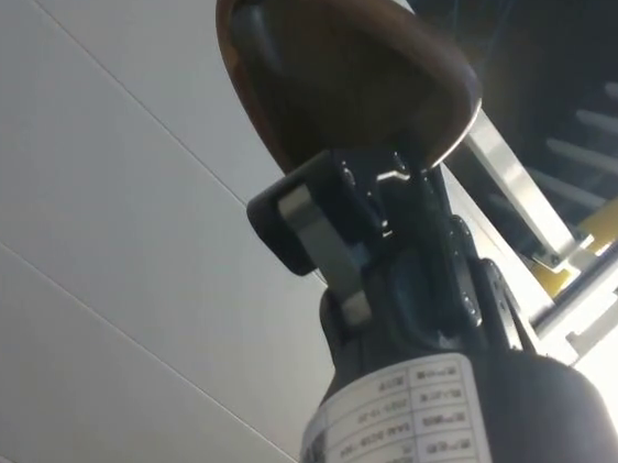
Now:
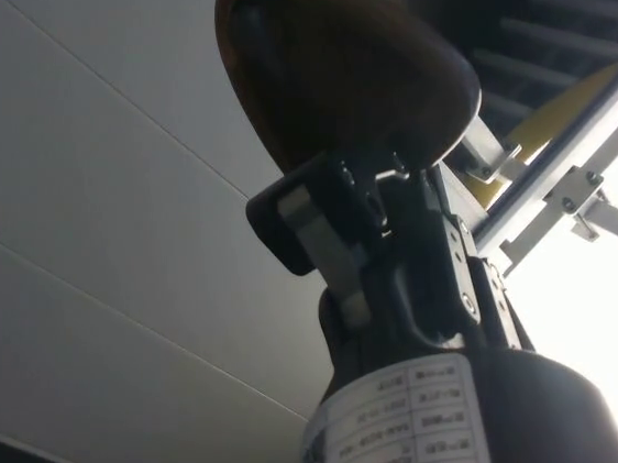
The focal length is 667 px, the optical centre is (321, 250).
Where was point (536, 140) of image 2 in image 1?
[608, 233]
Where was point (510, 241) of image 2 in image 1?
[577, 334]
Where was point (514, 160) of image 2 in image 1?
[584, 250]
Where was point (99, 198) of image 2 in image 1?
[162, 253]
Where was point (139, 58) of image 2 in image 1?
[213, 124]
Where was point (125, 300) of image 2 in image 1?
[177, 356]
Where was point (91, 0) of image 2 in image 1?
[175, 68]
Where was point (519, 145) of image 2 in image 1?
[591, 236]
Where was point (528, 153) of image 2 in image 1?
[600, 244]
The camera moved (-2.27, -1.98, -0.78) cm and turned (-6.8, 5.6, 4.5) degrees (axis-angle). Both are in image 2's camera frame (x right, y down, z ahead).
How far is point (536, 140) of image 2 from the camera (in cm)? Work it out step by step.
Same point in image 1: (608, 233)
Lens distortion: small
Corrected for the turn = (608, 233) rotated by (6.8, -5.6, -4.5) degrees = (531, 136)
Parallax in x = 531 - 536 = -5 px, too small to triangulate
Depth by eye ≈ 237.1 cm
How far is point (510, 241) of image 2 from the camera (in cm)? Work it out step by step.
Same point in image 1: (577, 334)
Lens distortion: small
Corrected for the turn = (577, 334) rotated by (6.8, -5.6, -4.5) degrees = (506, 236)
Parallax in y = 236 - 241 = -5 px, too small to triangulate
Depth by eye ≈ 208.4 cm
